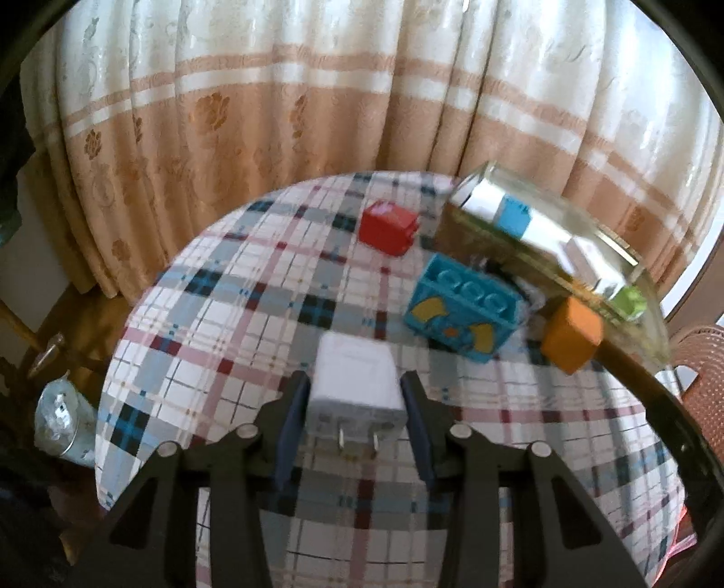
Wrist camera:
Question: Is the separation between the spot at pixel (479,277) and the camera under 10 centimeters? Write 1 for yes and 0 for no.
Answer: 0

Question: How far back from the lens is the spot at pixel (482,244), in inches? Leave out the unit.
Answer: 8.1

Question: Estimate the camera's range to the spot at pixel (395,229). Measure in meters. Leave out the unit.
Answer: 0.210

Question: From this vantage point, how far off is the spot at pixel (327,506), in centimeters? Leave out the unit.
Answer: 10.2

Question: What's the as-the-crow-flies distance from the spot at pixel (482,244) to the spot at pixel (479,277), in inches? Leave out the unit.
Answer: 2.5

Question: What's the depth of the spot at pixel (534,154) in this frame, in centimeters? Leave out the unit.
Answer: 32.5

